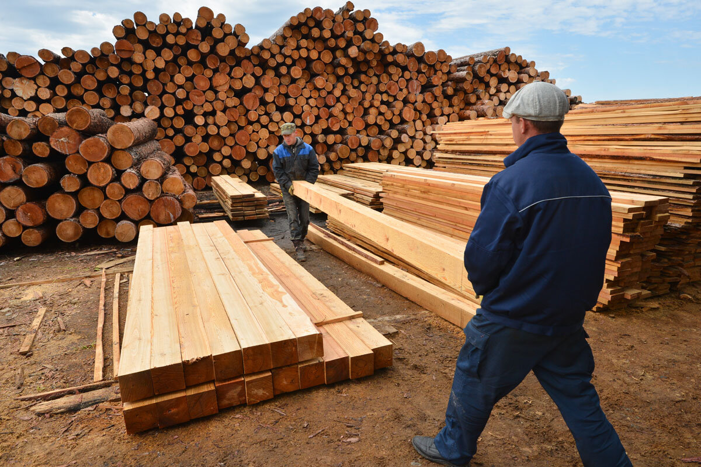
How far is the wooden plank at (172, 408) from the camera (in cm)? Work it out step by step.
Endpoints: (169, 393), (174, 424)
True size ≈ 20.4 cm
Size in the image = √((174 − 169)² + (424 − 393)²) = 31 px
Focal length ≈ 420 px
Depth = focal length × true size ÷ size in the image = 420 × 20.4 ÷ 31 = 276.4 cm
